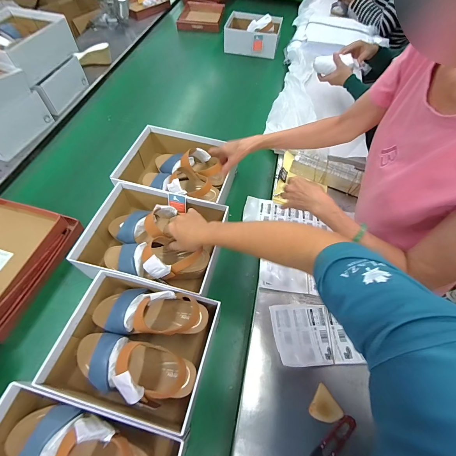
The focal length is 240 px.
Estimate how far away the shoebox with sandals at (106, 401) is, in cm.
47.4
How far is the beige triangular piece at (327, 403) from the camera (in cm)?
47.0
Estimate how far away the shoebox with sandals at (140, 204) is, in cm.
59.8
